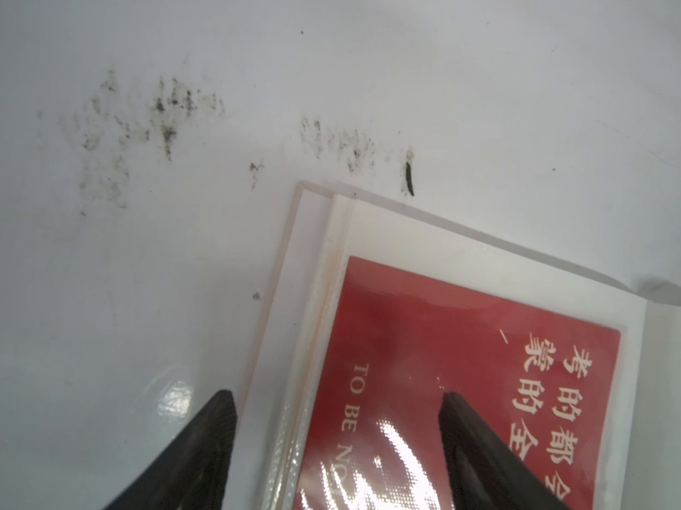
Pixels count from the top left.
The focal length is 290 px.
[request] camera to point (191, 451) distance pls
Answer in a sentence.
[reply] That's 0.071m.
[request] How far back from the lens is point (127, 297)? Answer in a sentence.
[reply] It's 0.105m away.
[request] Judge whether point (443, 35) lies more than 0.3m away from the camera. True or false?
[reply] False
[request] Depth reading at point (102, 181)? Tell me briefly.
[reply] 0.104m from the camera.
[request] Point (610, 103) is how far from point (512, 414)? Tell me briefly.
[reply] Roughly 0.166m in a straight line.
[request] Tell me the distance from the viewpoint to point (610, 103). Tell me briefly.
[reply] 0.155m or so.
